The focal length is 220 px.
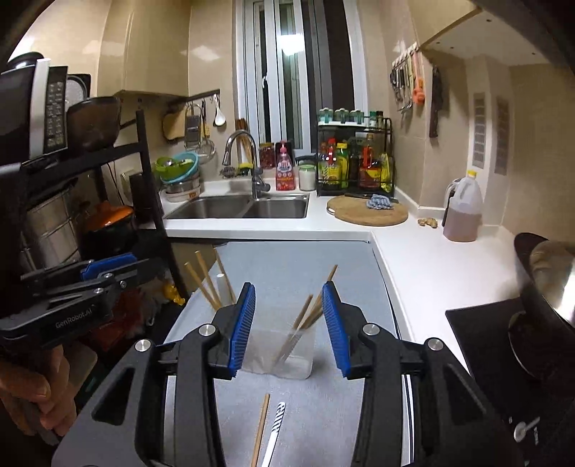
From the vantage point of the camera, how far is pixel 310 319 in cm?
24.5

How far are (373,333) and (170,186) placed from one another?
1.307 metres

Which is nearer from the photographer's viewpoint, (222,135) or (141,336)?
(141,336)

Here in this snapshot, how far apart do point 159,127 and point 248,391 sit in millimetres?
1471

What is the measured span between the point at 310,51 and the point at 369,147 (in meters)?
0.706

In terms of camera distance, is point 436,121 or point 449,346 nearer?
point 449,346

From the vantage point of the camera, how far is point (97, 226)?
536 mm

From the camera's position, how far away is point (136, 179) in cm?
81.7

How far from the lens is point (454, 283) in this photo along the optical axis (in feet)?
1.377

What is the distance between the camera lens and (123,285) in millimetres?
121

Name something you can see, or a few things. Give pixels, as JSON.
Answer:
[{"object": "white utensil", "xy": [274, 435]}]

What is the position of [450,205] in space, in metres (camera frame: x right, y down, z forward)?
(0.555, -0.099, 0.594)

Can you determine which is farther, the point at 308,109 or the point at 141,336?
the point at 308,109

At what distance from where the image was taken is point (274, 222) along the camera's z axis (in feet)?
2.661

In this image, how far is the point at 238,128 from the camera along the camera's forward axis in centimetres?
116.6

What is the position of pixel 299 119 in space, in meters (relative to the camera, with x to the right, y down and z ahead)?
(0.074, -0.681, 1.181)

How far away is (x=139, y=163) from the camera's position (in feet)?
3.291

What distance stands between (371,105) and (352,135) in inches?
8.87
